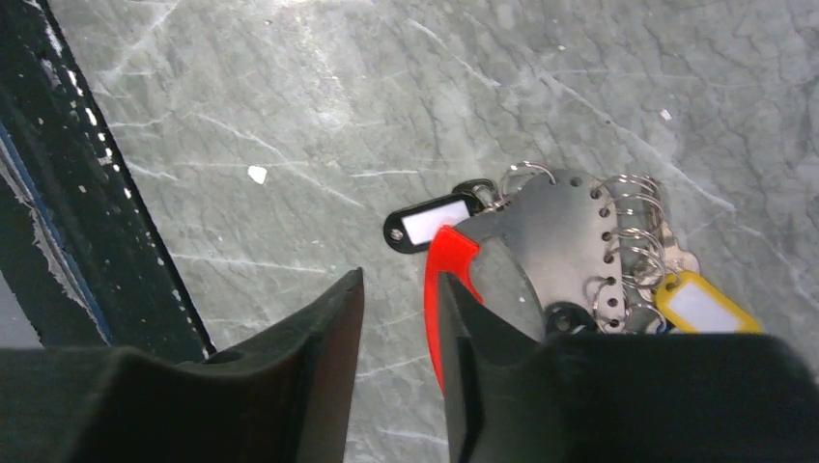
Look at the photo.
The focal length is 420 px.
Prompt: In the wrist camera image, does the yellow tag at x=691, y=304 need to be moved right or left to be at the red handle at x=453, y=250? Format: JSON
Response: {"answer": "left"}

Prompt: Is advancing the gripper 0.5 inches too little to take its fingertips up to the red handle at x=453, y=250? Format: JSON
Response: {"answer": true}

